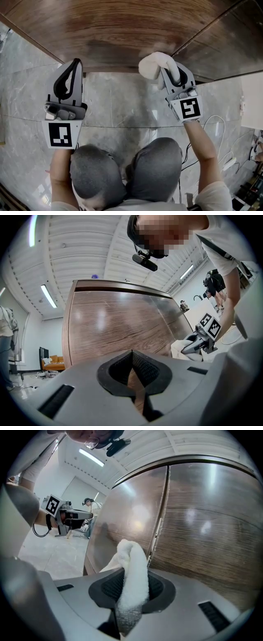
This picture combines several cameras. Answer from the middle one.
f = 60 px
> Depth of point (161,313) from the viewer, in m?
0.317 metres or so.
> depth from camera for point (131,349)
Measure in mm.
Maybe 161 millimetres.
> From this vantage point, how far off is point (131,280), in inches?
I'd say 104.6 inches.
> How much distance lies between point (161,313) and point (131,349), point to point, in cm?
Close to 25.7 centimetres.
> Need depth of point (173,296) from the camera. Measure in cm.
The camera is 447.4 centimetres from point (173,296).
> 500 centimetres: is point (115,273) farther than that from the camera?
no
